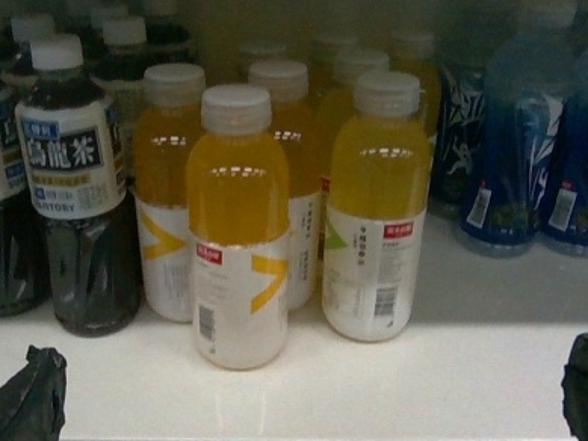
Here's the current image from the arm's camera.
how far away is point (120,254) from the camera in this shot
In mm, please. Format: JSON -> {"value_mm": 415}
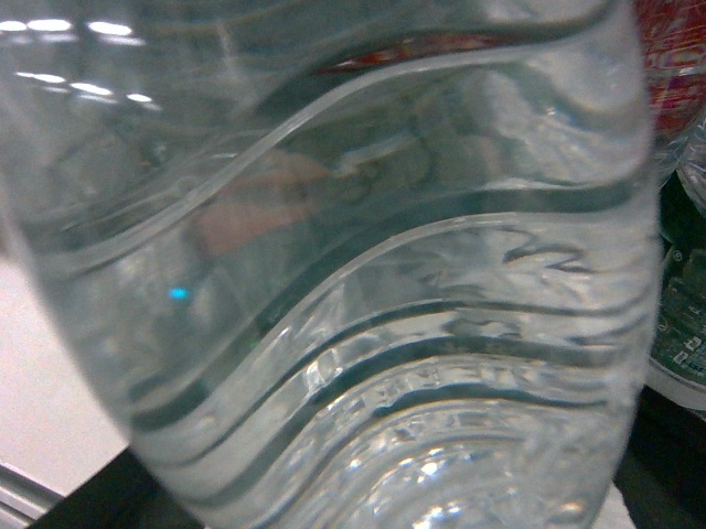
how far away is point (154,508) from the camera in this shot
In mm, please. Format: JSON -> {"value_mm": 67}
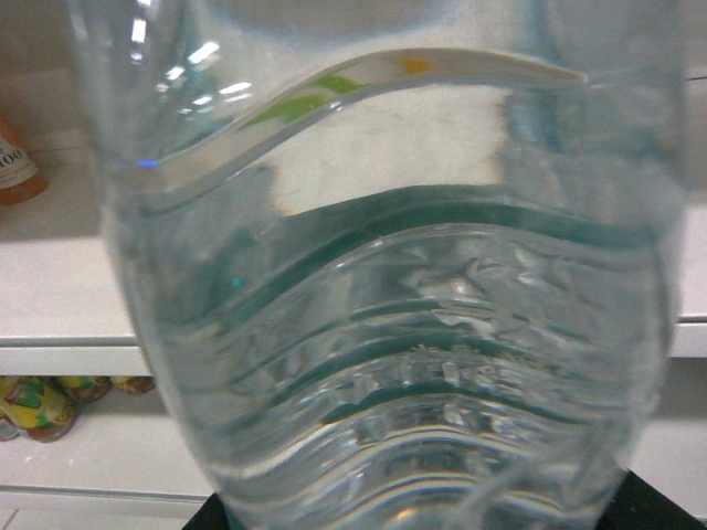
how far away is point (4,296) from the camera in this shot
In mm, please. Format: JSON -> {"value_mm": 409}
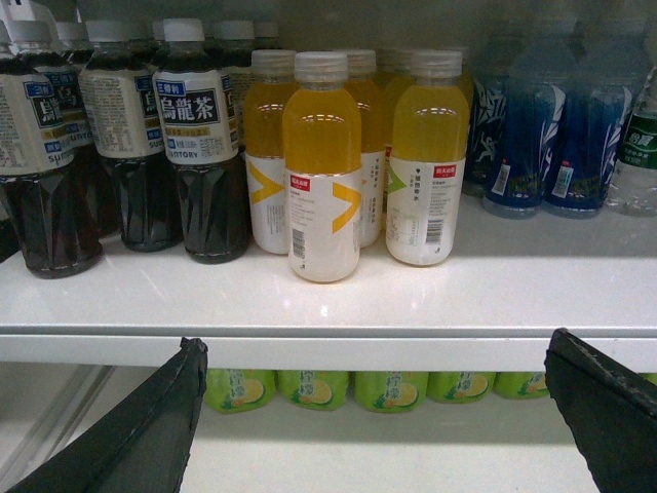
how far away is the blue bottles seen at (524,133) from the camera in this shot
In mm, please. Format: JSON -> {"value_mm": 454}
